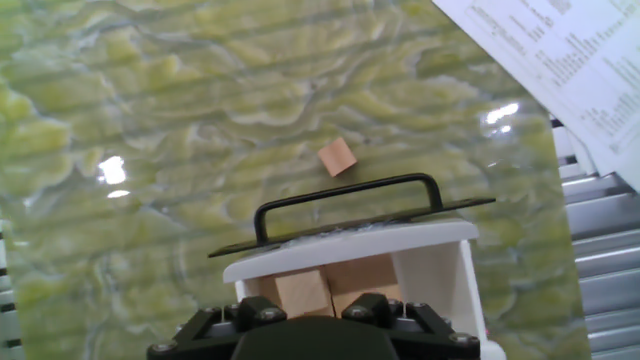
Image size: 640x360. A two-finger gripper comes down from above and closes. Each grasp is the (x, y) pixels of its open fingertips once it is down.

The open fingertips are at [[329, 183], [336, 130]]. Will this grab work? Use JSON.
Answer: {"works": true}

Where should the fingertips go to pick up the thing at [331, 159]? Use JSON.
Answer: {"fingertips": [[316, 170], [358, 144]]}

